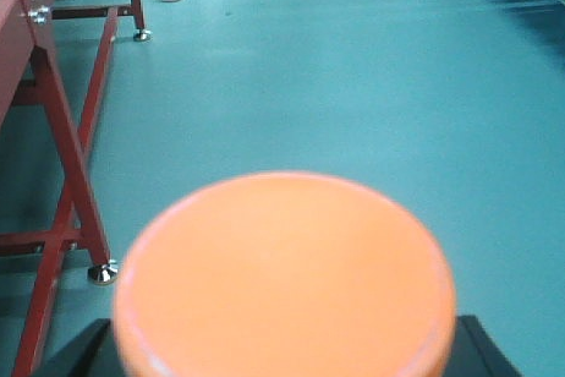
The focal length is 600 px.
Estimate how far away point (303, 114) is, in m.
2.191
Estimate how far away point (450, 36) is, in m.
2.736
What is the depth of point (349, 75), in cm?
243.8
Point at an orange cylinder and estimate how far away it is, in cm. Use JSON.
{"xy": [284, 285], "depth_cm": 8.7}
